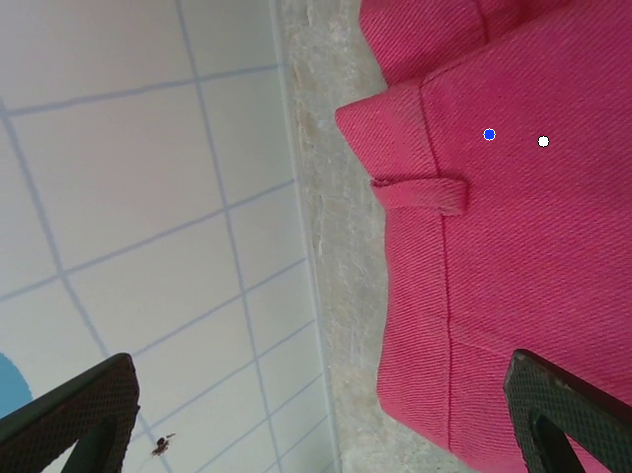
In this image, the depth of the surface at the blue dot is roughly 126 millimeters.
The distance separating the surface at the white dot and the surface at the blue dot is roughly 16 millimeters.
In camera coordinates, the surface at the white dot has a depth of 116 millimeters.
